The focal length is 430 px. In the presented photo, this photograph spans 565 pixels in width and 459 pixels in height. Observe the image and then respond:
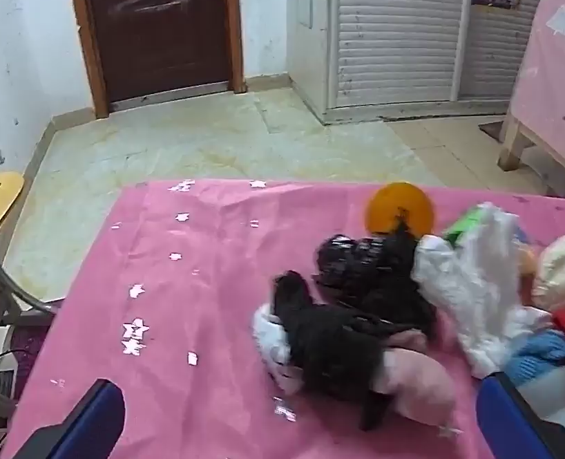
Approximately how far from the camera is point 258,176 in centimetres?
169.3

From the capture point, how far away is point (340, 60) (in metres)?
1.835

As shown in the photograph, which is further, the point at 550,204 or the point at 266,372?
the point at 550,204

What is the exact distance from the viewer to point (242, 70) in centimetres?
235.1

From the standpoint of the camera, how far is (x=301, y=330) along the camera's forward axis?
16.5 centimetres

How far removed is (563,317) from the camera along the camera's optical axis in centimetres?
16.6

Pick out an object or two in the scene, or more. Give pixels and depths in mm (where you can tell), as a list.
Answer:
- orange disc (396, 206)
- white glove (474, 289): 178 mm

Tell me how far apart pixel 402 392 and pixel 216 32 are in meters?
2.408

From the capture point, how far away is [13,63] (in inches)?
65.42

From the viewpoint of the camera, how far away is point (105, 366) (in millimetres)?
188

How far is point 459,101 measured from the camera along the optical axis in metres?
2.100

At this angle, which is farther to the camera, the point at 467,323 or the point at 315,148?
the point at 315,148

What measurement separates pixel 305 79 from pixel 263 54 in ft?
1.294

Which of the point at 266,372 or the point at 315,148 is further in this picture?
the point at 315,148

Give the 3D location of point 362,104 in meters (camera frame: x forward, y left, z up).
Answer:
(2.011, -0.392, 0.620)

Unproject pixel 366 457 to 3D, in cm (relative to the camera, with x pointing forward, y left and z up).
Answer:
(15.1, -3.4, -9.1)

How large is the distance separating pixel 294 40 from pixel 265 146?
0.739m

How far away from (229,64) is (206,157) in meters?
0.827
